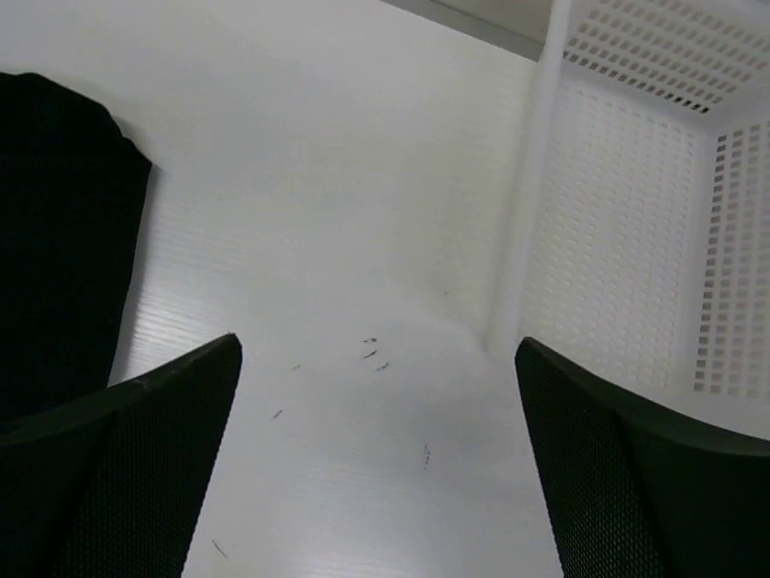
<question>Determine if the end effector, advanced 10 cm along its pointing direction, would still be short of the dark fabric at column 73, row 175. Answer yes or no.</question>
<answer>yes</answer>
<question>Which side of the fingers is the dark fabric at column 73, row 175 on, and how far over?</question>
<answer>left 8.2 in</answer>
